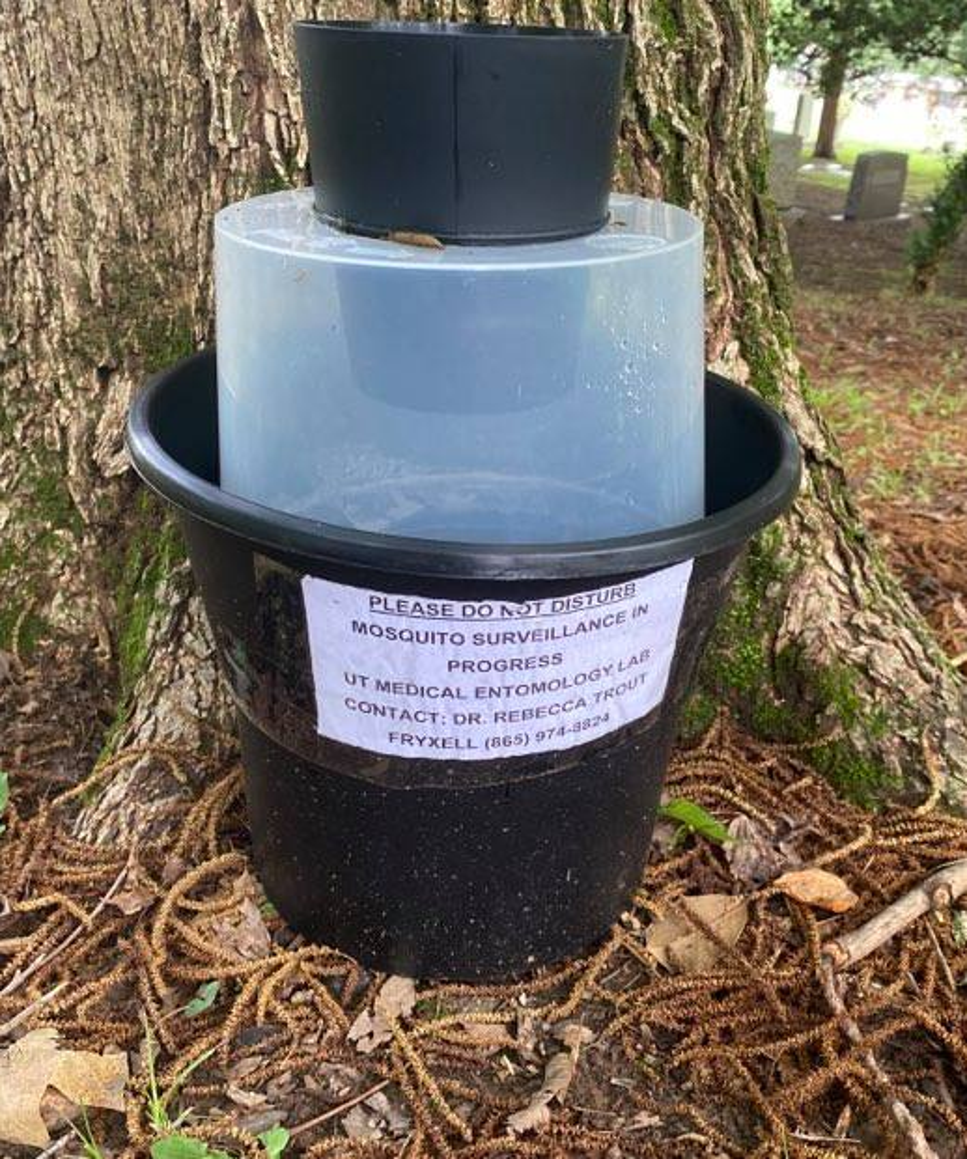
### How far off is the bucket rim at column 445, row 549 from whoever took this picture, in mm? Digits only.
686

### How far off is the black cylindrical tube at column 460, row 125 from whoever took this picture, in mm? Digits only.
701

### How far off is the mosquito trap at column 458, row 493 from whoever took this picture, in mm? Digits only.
755

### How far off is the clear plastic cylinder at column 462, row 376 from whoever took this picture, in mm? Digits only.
733

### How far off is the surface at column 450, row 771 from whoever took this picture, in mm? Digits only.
782

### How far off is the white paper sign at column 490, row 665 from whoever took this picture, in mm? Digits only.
738

